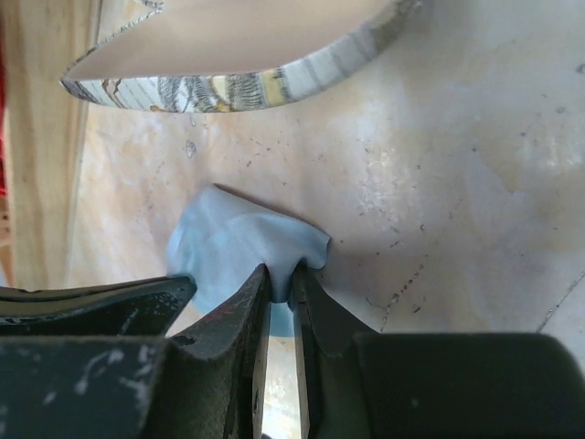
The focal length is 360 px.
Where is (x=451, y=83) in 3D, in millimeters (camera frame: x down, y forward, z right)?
(-38, 97, 43)

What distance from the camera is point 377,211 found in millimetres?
121

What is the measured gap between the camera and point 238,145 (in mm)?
164

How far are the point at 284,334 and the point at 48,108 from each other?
24.0cm

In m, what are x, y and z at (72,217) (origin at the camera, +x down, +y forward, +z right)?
(-0.005, 0.366, -0.227)

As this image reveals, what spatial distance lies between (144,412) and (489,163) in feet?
0.317

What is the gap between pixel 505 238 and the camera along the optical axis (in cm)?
9.6

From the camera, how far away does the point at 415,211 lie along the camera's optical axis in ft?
0.367

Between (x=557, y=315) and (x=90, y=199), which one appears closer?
(x=557, y=315)

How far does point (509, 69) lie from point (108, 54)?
160 millimetres

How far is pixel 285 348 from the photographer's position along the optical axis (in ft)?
0.564

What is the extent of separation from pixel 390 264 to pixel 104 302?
0.462 ft

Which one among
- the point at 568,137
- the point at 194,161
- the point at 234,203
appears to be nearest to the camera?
the point at 568,137

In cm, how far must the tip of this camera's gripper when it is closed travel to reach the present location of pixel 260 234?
1.8

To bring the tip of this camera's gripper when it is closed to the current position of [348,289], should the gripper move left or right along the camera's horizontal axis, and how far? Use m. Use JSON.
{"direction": "right", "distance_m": 0.025}

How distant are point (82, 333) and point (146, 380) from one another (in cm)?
17.1

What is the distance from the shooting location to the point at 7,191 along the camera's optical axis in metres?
0.306

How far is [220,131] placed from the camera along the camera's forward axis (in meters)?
0.170

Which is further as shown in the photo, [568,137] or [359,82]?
[359,82]

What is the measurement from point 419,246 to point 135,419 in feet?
0.327

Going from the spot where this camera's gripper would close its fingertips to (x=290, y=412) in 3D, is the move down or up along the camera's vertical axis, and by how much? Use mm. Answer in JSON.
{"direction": "down", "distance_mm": 77}

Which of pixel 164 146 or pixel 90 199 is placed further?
pixel 90 199

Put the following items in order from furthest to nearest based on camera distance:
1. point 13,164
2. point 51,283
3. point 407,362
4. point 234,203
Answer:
point 51,283, point 13,164, point 234,203, point 407,362

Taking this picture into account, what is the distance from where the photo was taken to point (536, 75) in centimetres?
8.4

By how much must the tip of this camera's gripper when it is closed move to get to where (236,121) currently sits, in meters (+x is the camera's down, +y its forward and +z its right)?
(-0.066, 0.012, -0.022)

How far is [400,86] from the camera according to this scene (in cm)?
10.6

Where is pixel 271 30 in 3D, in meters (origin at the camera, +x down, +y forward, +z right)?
(-0.072, 0.133, -0.008)
